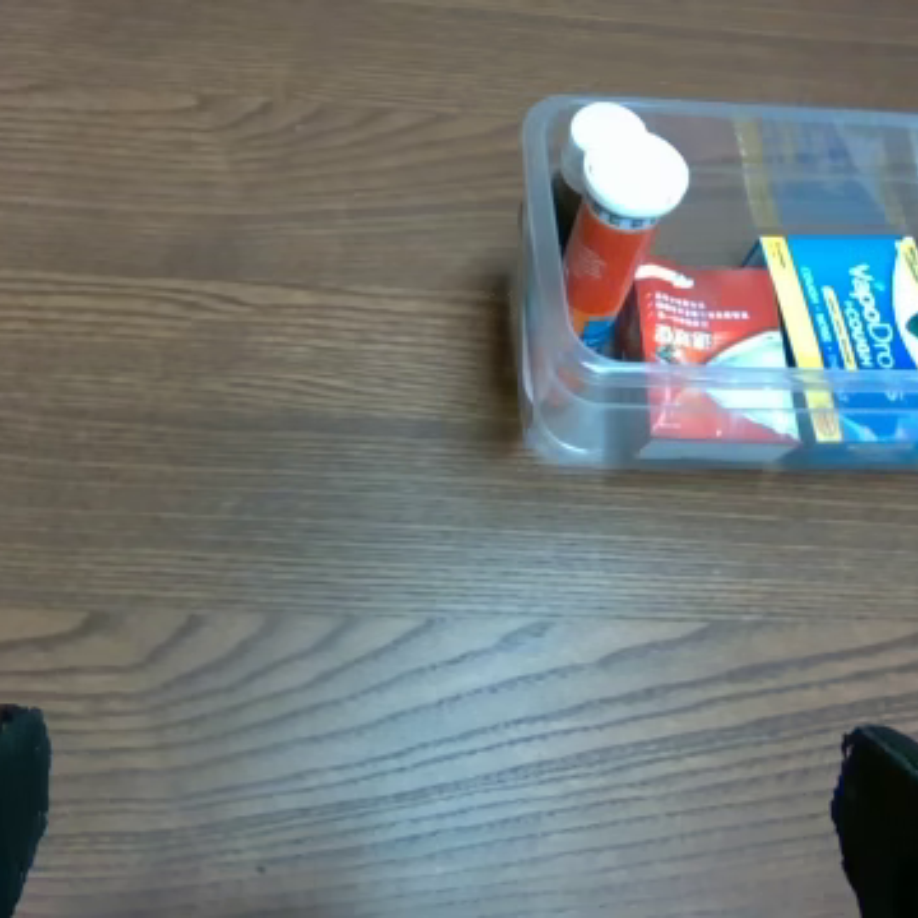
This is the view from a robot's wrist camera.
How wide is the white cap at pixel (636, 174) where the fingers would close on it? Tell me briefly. 3.4 centimeters, roughly.
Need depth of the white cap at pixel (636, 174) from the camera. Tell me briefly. The white cap at pixel (636, 174) sits about 26.6 centimeters away.
